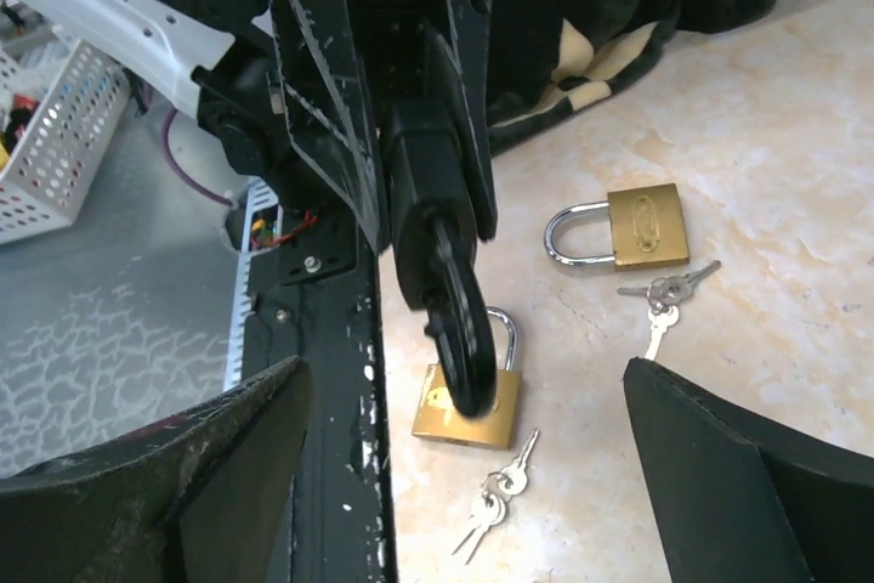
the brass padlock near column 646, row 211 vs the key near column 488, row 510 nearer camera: key
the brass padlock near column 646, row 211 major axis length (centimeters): 10
